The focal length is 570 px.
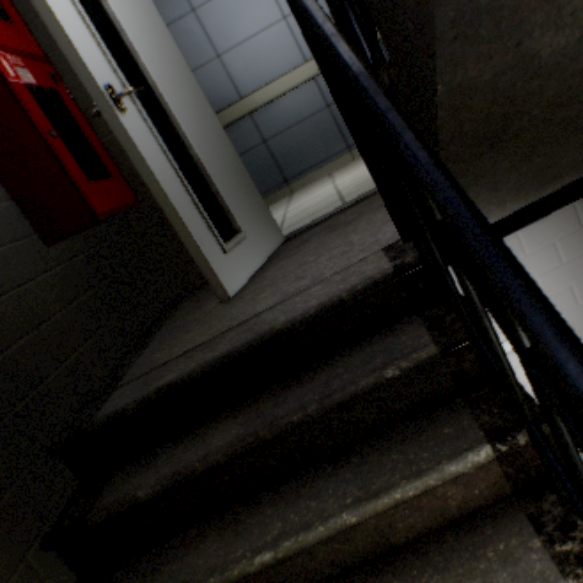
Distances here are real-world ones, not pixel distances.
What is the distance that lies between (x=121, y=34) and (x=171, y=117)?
0.41 metres

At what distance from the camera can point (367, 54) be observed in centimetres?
168

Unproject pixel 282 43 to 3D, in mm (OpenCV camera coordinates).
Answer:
(-48, -2631, 6406)

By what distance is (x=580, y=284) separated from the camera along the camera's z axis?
3.65 metres

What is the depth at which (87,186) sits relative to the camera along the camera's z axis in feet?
9.09

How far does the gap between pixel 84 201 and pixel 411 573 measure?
2.13m

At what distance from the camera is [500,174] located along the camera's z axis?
1.34m

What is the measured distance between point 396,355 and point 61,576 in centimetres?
124

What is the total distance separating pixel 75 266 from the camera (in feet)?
9.52

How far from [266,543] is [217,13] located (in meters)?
6.11

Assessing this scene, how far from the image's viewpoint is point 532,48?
889mm

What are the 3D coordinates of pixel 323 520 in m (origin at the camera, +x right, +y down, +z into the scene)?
(0.09, 0.59, 1.40)

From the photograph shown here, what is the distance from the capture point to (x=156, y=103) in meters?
2.93

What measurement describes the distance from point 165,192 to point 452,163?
1704 millimetres

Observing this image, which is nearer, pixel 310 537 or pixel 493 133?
pixel 493 133

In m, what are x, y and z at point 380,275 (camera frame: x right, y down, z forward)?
(0.30, -0.04, 1.82)

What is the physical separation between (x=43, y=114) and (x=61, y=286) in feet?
2.52

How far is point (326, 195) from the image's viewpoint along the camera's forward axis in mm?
4725

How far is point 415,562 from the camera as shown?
1.33 m

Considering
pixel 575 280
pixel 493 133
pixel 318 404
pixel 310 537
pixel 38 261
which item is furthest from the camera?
pixel 575 280

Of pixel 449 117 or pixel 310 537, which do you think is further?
pixel 310 537

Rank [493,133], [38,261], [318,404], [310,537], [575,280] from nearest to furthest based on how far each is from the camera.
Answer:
[493,133], [310,537], [318,404], [38,261], [575,280]

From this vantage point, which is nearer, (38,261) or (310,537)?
(310,537)
